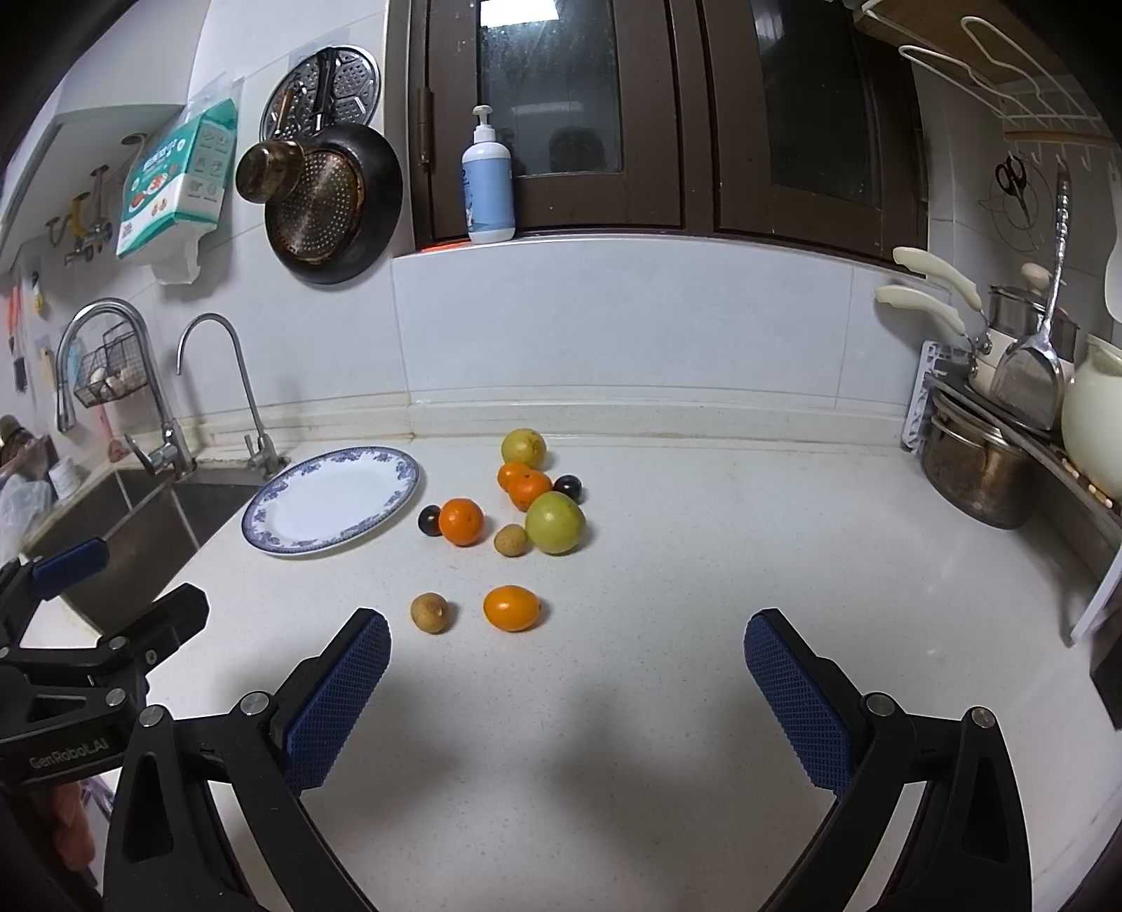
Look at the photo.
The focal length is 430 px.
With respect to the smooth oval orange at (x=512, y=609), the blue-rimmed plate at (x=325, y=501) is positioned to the left in the frame.
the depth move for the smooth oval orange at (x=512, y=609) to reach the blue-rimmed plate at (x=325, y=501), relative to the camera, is farther
